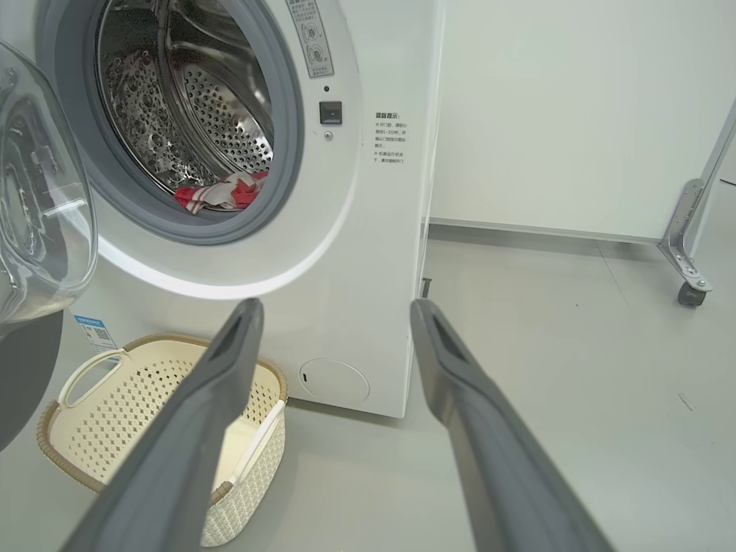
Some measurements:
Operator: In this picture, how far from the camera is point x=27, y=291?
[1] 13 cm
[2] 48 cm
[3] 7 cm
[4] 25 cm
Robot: 4
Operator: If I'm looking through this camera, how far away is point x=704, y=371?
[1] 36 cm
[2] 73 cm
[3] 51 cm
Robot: 2
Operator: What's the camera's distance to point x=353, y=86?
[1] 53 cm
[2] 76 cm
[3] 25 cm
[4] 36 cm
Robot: 4
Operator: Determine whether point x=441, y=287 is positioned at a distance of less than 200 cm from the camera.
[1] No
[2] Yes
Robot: 2
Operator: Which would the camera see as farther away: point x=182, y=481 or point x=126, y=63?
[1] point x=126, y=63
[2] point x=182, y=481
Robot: 1
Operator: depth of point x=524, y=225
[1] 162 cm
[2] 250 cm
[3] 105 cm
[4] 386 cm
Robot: 3
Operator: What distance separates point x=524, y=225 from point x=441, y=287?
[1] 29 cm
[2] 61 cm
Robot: 1
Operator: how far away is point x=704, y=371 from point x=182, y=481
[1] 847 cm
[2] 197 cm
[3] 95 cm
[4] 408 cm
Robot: 3
